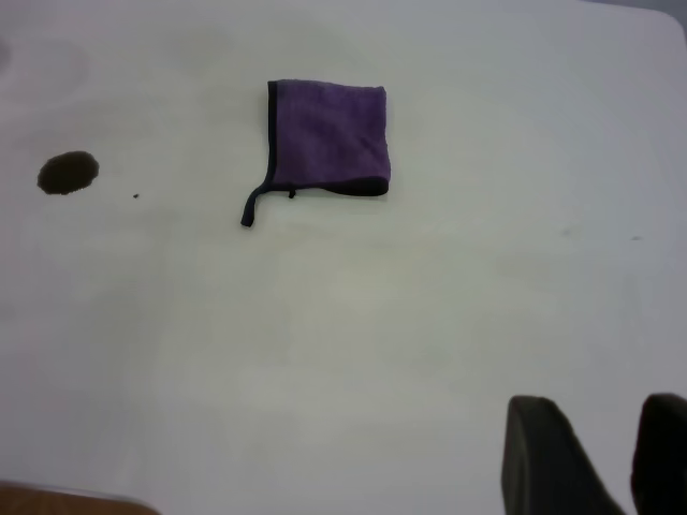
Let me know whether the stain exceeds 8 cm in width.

No

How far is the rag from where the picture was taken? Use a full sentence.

From the look of it, the rag is 59.4 cm from the camera.

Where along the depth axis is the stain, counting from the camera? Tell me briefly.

The camera is separated from the stain by 57.4 cm.

